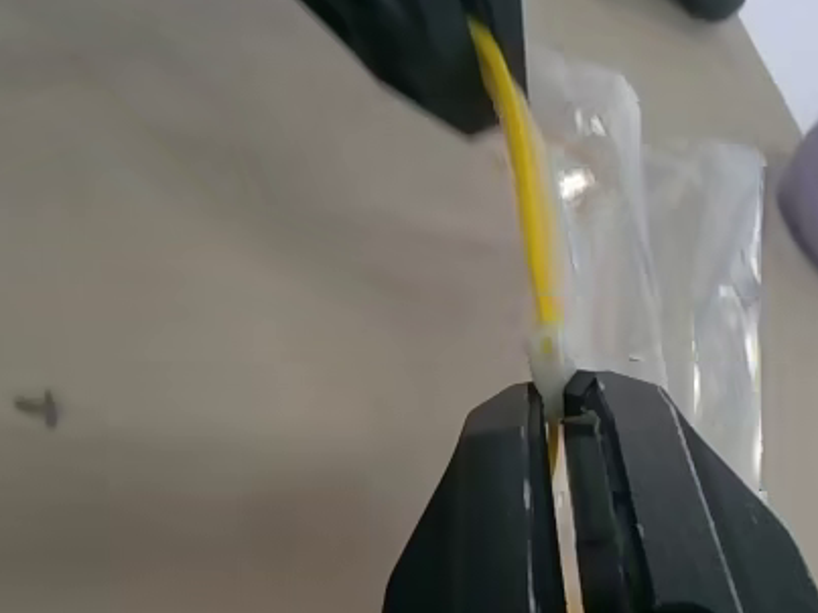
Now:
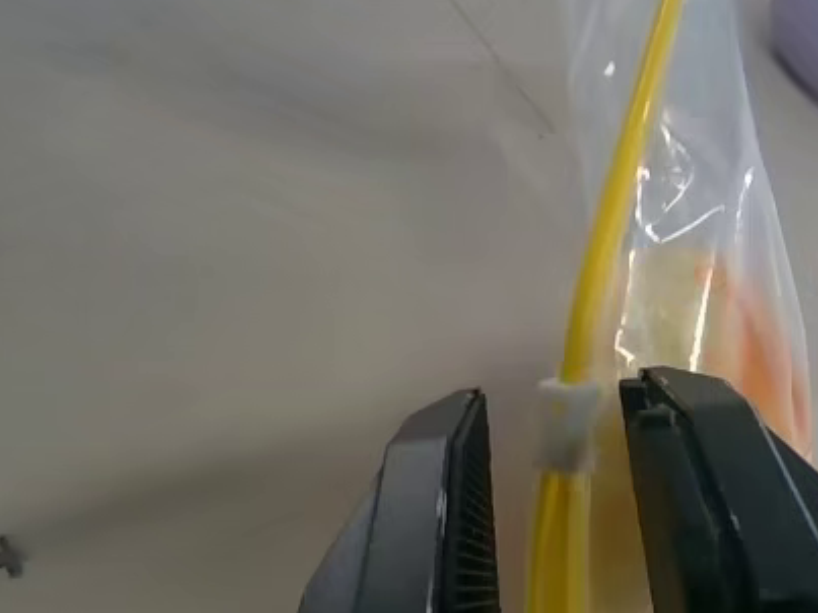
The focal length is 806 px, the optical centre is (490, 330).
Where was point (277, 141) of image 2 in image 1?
[343, 147]
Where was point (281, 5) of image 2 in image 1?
hidden
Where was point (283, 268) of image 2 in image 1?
[321, 253]
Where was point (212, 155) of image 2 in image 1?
[289, 142]
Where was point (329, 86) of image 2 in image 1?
[397, 116]
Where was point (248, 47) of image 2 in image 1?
[340, 64]
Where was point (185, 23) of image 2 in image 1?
[295, 28]
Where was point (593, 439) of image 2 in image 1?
moved
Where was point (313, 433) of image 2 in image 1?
[310, 393]
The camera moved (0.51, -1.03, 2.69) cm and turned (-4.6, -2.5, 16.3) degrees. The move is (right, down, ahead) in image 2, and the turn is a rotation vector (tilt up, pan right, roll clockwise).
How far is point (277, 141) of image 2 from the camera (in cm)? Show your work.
In image 1: (343, 147)
Lens distortion: small
With the camera's turn undone = (343, 147) rotated by (4.6, 2.5, -16.3) degrees = (321, 125)
Shift in x = 321 - 277 = 44 px
Pixels from centre = 321 - 490 = -169 px
Depth = (focal length × move right - pixels from centre × move ahead) / shift = (806 × 0.51 - (-169) × 2.69) / 44 = (411.06 - (-454.61)) / 44 = 865.67 / 44 = 19.7 cm
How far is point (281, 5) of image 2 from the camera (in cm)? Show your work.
In image 1: hidden, so can't triangulate
Estimated depth ≈ 22.7 cm
